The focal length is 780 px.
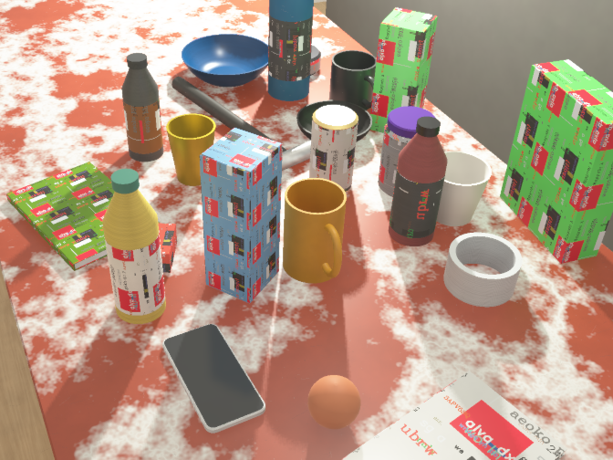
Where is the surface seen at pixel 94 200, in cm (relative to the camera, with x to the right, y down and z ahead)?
(-30.8, -4.3, 111.8)

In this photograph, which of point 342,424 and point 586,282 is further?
point 586,282

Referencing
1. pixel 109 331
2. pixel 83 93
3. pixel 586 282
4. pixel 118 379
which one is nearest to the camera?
pixel 118 379

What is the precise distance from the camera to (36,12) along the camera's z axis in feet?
5.408

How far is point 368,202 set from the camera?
1.163 metres

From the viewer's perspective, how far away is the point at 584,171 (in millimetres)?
988

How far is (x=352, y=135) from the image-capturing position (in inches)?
43.89

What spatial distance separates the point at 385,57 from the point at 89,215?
1.710ft

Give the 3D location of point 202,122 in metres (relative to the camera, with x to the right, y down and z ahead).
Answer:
(-0.157, -0.162, 1.169)

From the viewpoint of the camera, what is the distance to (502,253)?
1034 millimetres

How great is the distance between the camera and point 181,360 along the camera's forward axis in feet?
2.929

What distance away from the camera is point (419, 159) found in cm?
100.6

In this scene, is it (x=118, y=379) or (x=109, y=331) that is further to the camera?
(x=109, y=331)

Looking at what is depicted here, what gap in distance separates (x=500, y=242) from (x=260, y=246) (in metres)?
0.320

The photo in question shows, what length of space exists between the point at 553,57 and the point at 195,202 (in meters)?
0.848

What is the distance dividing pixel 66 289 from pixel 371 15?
144.3cm

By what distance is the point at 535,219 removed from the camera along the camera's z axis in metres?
1.109
